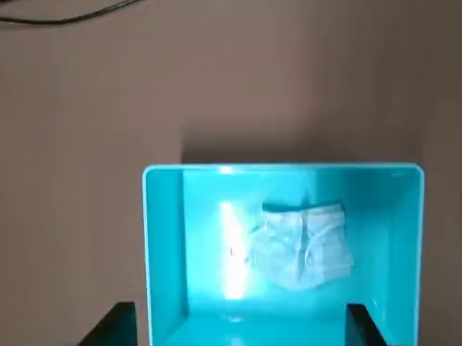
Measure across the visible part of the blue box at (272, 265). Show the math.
Physical size ≈ 32.3 cm
Edges: (146, 265), (419, 265)
Size in the image = 419 − 146 = 273 px
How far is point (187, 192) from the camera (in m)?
0.52
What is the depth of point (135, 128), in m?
0.52
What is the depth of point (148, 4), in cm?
50.0
